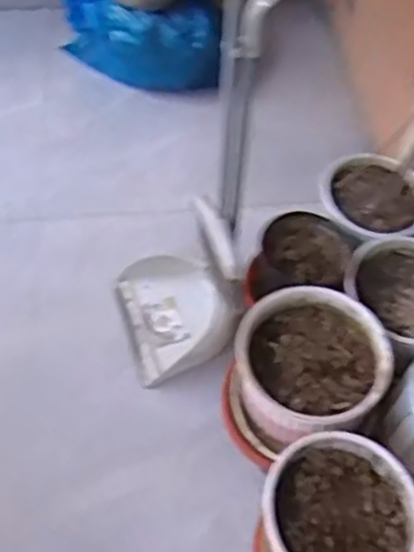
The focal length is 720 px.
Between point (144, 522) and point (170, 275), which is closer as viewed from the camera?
point (144, 522)

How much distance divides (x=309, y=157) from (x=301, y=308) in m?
0.496

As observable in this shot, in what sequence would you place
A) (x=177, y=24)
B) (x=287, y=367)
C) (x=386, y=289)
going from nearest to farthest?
(x=287, y=367)
(x=386, y=289)
(x=177, y=24)

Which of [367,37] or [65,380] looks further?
[367,37]

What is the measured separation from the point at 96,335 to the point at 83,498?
296 mm

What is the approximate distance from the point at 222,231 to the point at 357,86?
70.8 cm

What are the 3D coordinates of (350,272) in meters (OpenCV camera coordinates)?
(0.255, -0.007, 1.275)

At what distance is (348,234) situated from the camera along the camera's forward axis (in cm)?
133.9

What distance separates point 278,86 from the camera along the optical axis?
5.258 feet

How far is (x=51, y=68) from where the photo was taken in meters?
1.882

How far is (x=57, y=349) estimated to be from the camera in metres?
1.373

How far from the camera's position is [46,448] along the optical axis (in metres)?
1.277

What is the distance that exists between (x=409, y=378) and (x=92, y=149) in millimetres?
980

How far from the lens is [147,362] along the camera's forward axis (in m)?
1.378

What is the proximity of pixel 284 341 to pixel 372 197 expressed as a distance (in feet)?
1.228

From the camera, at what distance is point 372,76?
1.598 meters

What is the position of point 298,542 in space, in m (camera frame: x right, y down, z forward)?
(0.125, 0.361, 1.024)

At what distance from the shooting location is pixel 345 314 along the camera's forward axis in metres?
1.227

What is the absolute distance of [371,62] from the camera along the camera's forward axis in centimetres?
159.3

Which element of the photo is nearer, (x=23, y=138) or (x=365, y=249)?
(x=365, y=249)

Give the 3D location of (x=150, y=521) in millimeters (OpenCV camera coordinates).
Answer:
(-92, 403, 1242)

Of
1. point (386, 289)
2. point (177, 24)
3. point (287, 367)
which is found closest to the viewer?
point (287, 367)

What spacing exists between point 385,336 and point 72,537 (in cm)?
60.2
